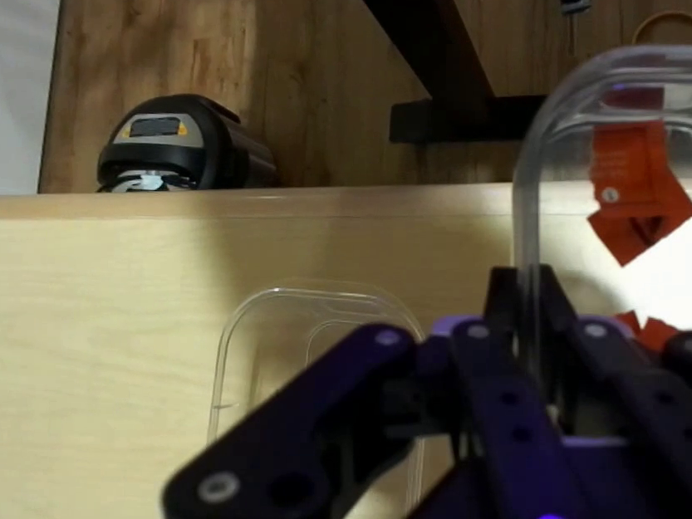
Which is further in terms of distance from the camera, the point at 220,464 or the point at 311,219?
the point at 311,219

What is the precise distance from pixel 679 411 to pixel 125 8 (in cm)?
174.0

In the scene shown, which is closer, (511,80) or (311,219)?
(311,219)

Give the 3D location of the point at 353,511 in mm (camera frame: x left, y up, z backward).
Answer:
(-1, -44, -107)

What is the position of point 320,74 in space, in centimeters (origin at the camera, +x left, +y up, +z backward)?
(5.5, 41.0, -135.4)

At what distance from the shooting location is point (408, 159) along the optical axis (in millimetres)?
1249

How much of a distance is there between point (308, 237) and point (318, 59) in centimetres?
100.3

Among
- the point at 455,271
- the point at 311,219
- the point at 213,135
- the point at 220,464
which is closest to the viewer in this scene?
the point at 220,464

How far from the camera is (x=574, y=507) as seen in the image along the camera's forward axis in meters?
0.071

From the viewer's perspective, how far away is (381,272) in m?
0.429

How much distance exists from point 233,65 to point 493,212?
1.175 metres

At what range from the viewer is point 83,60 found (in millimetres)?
1617

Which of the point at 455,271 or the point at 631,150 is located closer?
the point at 631,150

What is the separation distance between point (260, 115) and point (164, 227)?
37.06 inches

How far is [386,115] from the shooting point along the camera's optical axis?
1.283m

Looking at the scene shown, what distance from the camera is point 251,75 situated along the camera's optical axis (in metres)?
1.420

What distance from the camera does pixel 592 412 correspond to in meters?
0.119

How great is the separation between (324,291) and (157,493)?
20.1 centimetres

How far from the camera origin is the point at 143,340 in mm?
500

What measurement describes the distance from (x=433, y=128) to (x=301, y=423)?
1121 mm

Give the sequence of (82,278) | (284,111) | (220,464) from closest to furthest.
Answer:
(220,464) < (82,278) < (284,111)

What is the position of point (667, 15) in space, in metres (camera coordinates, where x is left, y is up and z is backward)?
(-0.611, 0.466, -1.098)

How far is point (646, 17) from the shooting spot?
43.89 inches
